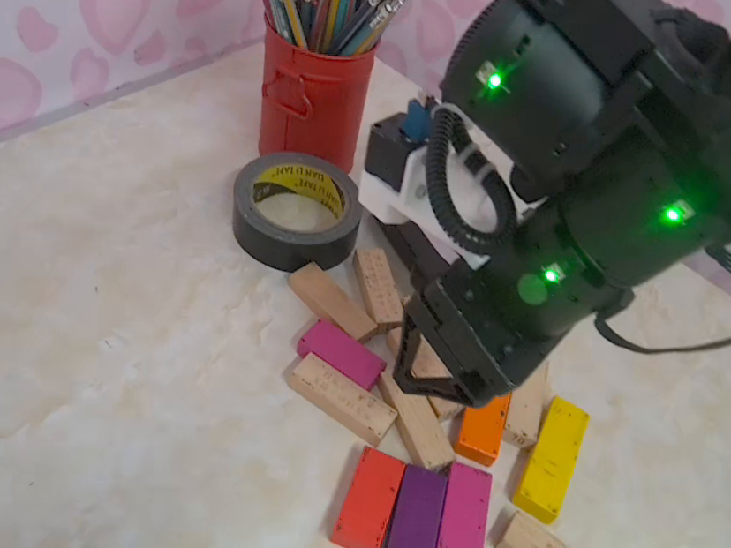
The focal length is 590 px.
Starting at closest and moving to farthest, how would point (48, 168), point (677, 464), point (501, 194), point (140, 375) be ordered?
1. point (501, 194)
2. point (140, 375)
3. point (677, 464)
4. point (48, 168)

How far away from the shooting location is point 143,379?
39.5cm

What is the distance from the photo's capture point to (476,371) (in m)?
0.292

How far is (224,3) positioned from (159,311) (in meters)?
0.373

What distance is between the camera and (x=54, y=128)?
53.9 centimetres

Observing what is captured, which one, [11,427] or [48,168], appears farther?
[48,168]

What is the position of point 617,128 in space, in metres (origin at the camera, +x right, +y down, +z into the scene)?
(0.088, -0.046, 0.209)

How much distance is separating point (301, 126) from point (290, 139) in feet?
0.058

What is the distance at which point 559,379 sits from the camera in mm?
464

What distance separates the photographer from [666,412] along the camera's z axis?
46.4cm

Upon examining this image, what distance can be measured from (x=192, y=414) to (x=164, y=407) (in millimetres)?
18

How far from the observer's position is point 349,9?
18.61 inches

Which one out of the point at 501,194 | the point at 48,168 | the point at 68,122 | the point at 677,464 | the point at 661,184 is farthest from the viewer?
the point at 68,122

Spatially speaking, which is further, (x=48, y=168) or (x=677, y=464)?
(x=48, y=168)

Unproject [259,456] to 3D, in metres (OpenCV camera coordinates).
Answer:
(-0.068, 0.111, 0.374)

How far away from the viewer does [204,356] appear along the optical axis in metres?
0.417

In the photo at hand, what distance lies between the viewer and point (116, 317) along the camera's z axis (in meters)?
0.424

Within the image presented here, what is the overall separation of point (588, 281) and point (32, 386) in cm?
33.6

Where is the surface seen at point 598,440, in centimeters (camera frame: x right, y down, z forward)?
(17.7, 12.0, 43.2)

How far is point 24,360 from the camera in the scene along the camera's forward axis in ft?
1.274

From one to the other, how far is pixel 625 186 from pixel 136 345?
326 millimetres

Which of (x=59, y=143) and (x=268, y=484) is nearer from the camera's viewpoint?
(x=268, y=484)

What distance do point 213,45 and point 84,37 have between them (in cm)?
14.8
